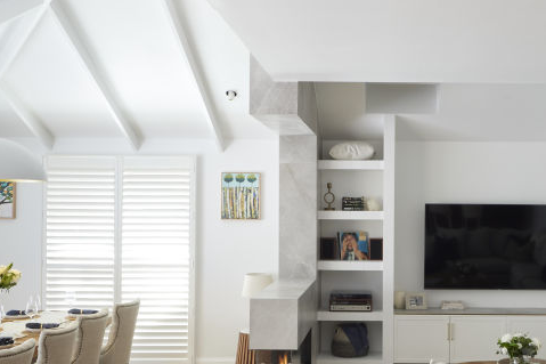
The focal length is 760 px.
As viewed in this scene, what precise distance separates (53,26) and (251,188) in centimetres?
260

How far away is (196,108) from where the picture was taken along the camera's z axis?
7.48m

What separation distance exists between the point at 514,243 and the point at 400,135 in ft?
5.20

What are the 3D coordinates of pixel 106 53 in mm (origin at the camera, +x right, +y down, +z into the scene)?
(-1413, -1081, 6621)

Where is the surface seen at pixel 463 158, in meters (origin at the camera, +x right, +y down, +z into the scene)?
(1.95, -0.24, 7.78)

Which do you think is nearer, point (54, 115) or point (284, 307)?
point (284, 307)

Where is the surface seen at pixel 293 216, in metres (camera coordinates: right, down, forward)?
(0.19, 0.32, 7.03)

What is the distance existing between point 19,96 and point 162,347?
2852 mm

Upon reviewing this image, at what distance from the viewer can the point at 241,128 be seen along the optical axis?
782cm

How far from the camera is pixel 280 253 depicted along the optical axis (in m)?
7.03

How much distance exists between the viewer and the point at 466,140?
778 cm

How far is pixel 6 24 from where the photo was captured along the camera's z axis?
6073 mm

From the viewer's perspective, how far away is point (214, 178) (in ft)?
26.1

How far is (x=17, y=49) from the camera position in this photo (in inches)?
253

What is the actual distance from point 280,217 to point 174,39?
188 centimetres

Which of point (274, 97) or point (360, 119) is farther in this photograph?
point (360, 119)

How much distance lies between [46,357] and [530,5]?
3.43 metres

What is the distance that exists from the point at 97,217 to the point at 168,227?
2.50 ft

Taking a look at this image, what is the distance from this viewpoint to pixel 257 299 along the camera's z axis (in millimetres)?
5448

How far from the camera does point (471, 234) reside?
7587 millimetres
